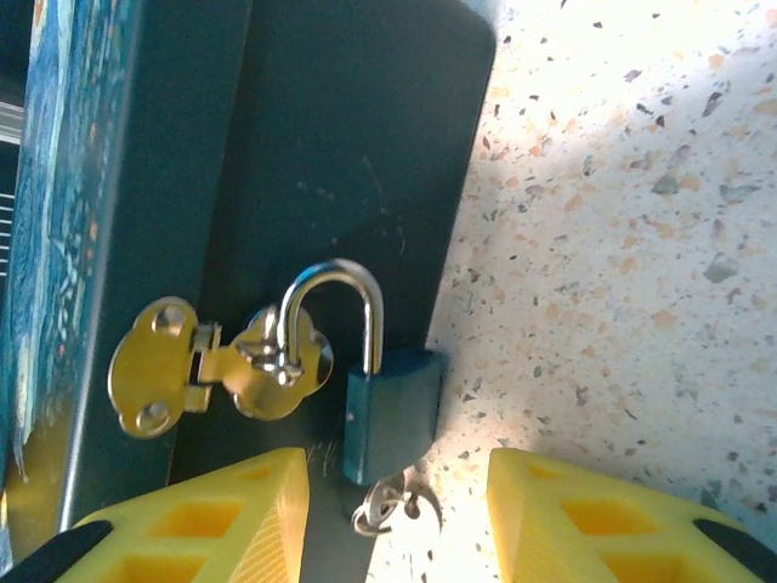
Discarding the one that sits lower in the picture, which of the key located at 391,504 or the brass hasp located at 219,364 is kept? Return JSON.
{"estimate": "the brass hasp"}
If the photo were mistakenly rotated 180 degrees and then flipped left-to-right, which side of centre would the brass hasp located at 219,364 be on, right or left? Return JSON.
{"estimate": "left"}
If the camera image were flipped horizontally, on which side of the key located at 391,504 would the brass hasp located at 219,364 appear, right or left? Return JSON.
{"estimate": "right"}
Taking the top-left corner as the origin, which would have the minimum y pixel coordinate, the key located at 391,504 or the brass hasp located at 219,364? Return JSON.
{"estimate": "the brass hasp"}
